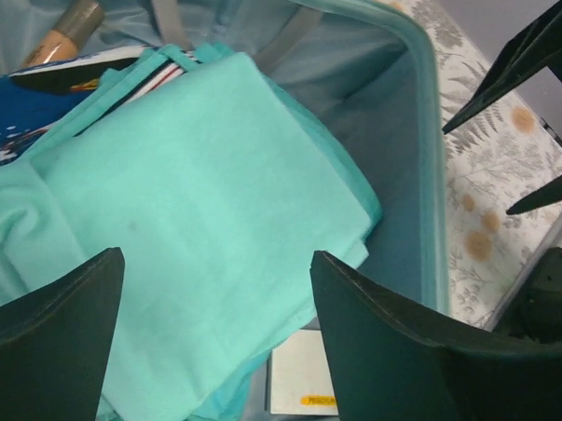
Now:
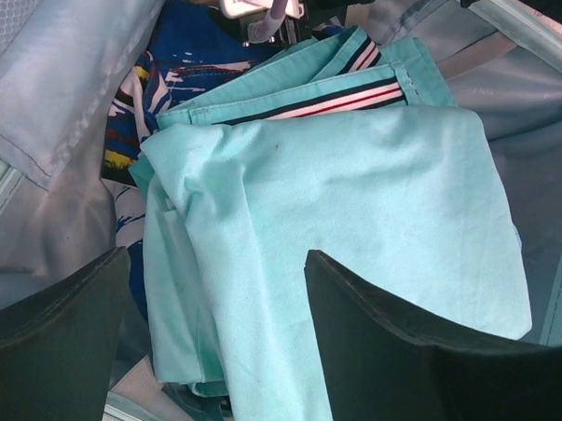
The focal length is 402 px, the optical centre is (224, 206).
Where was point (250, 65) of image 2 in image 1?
hidden
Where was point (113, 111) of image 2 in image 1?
out of view
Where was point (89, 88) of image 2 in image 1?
out of view
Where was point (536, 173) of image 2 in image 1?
[387, 118]
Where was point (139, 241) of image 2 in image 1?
hidden
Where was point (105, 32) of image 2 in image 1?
out of view
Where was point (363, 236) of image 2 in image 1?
[206, 256]
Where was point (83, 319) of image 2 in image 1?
on the gripper
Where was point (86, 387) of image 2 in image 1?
on the gripper
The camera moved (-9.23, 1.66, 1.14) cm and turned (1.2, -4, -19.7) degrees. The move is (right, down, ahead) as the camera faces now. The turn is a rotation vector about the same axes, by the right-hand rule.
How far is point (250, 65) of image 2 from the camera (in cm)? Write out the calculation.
Match in image 1: hidden, so can't triangulate
Depth by eye ~ 33.9 cm
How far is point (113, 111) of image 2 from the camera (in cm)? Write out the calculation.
Match in image 1: out of view, so can't triangulate
Depth by eye ~ 33.0 cm
